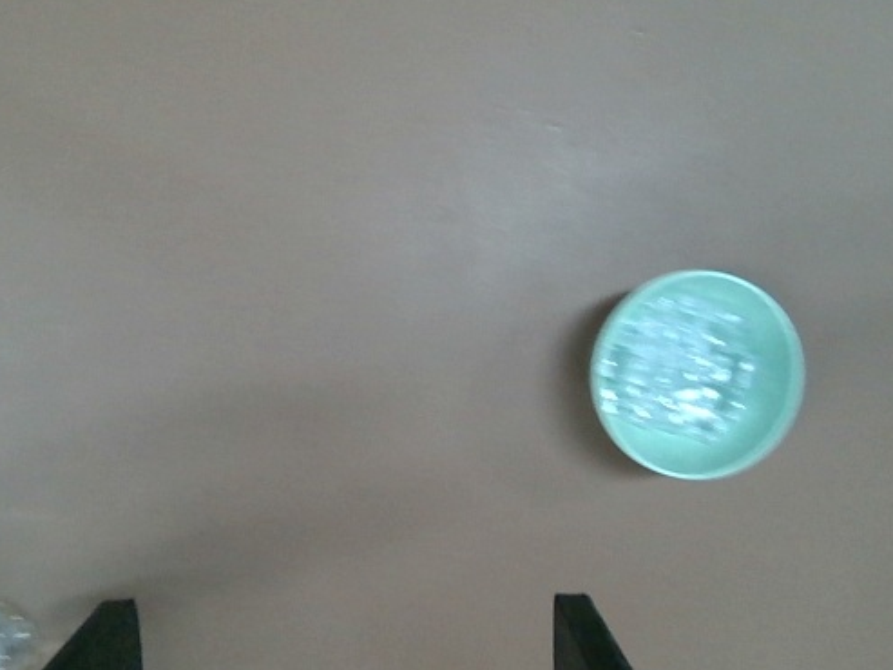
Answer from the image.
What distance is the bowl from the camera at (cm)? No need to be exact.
Approximately 47 cm
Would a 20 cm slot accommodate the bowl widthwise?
Yep
